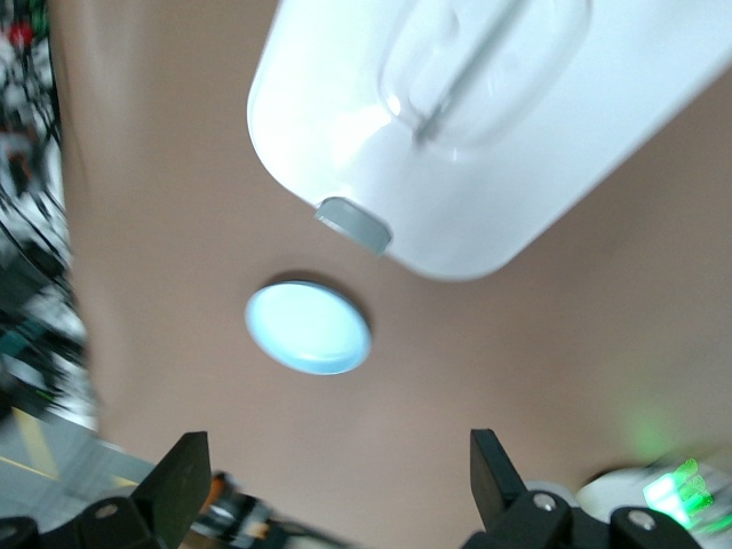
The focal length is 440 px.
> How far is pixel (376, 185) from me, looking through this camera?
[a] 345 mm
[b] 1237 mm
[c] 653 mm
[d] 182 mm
a
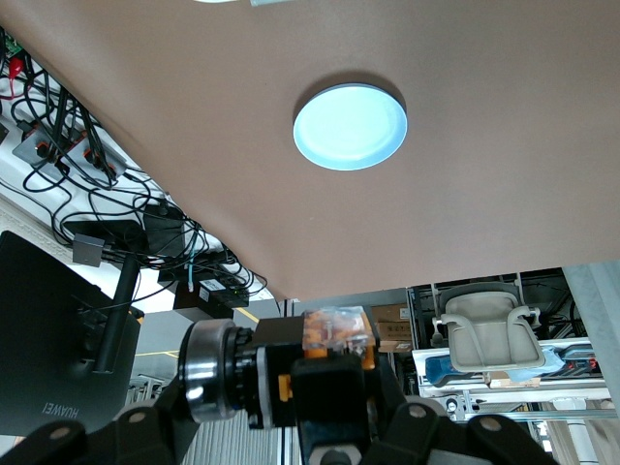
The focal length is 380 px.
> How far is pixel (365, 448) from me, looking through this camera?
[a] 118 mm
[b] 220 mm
a
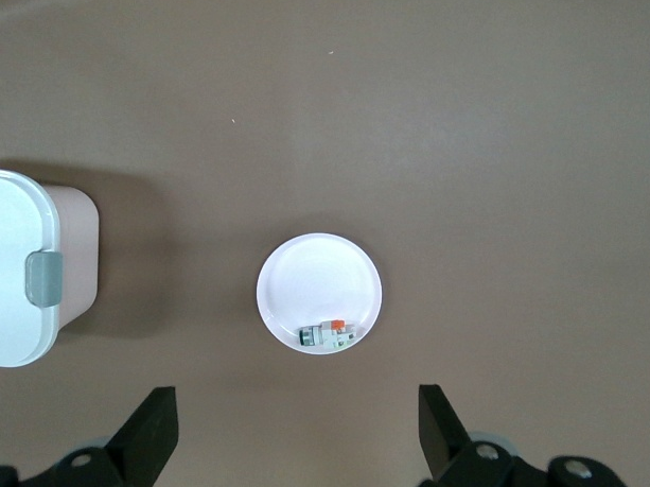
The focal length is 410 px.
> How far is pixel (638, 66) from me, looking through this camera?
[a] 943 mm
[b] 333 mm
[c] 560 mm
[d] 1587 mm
c
